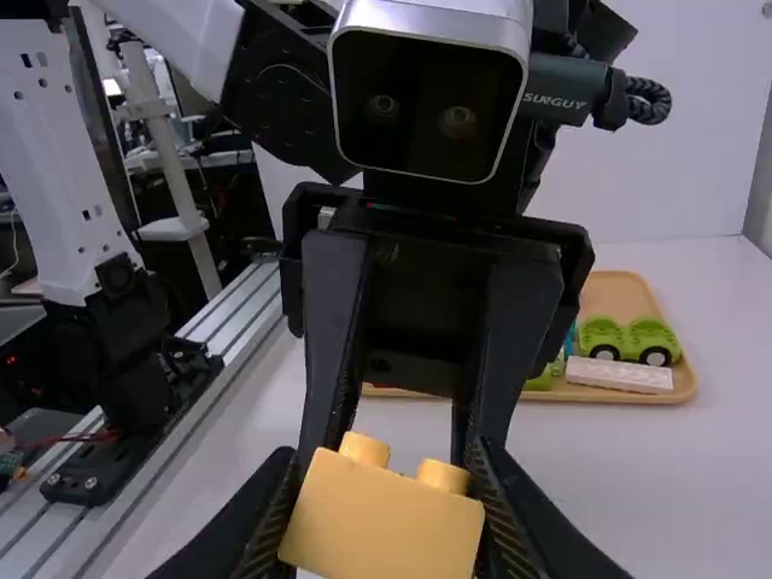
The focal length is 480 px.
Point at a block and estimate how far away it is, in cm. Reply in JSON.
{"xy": [368, 521], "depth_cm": 7.9}
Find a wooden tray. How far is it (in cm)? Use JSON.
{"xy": [618, 294], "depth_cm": 61.7}
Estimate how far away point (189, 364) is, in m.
0.527
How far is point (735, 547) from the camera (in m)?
0.320
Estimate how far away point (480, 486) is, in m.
0.083
